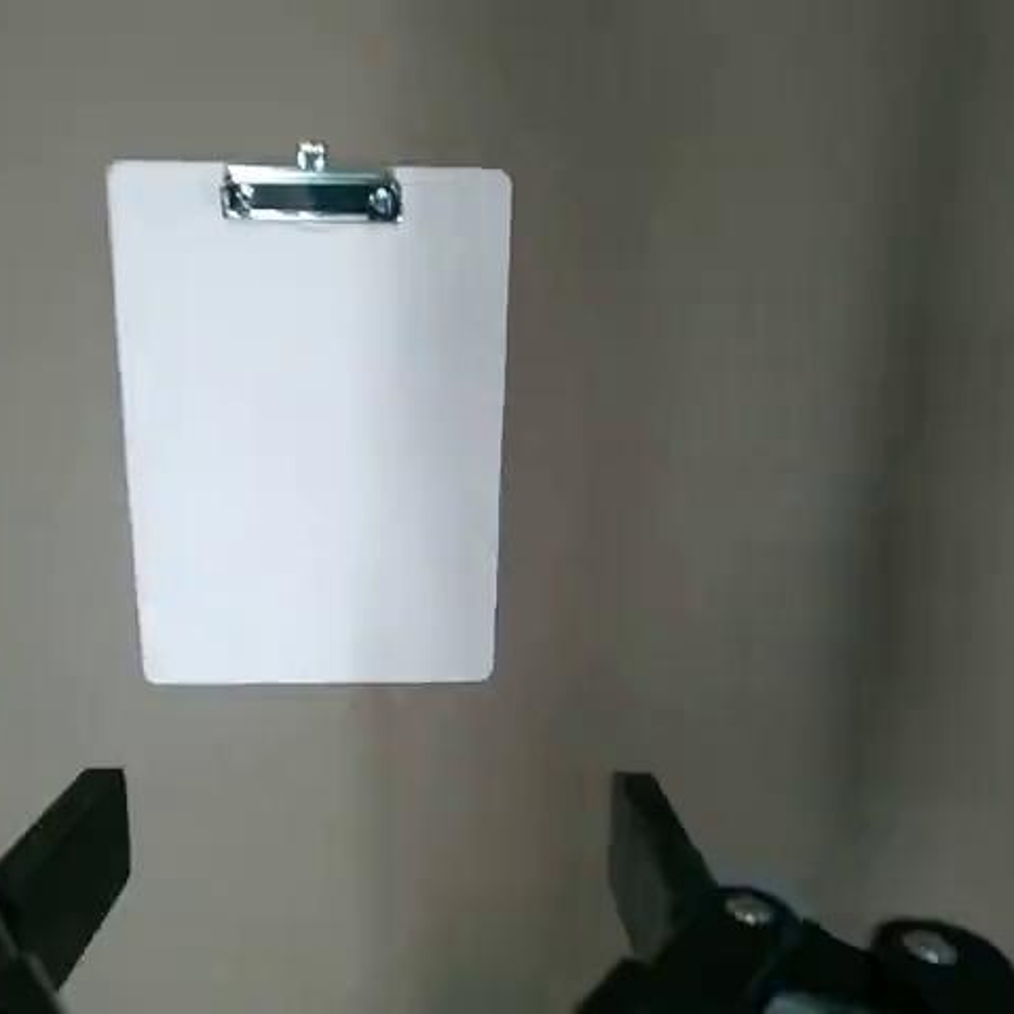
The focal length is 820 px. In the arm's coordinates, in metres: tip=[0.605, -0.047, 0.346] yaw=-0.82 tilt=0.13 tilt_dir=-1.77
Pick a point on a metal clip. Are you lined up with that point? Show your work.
Metal clip: pixel (309, 191)
Going straight down, the gripper lands at: (370, 471)
Gap right in the picture ≈ -0.031 m
Gap up in the picture ≈ 0.159 m
Picture right, in the arm's axes = (cos(yaw), sin(yaw)) = (cos(-0.82), sin(-0.82)) = (0.682, -0.731)
Picture up, in the arm's axes = (-sin(yaw), cos(yaw)) = (0.731, 0.682)
Move = gap right × picture right + gap up × picture up = -0.031 × (0.682, -0.731) + 0.159 × (0.731, 0.682) = (0.095, 0.131) m
Target = tip + move = (0.605, -0.047) + (0.095, 0.131) = (0.700, 0.084) m
Length of the move = √(0.095² + 0.131²) = 0.162 m
Lined up (within 0.02 m)? 0.162 ≥ 0.02, so no
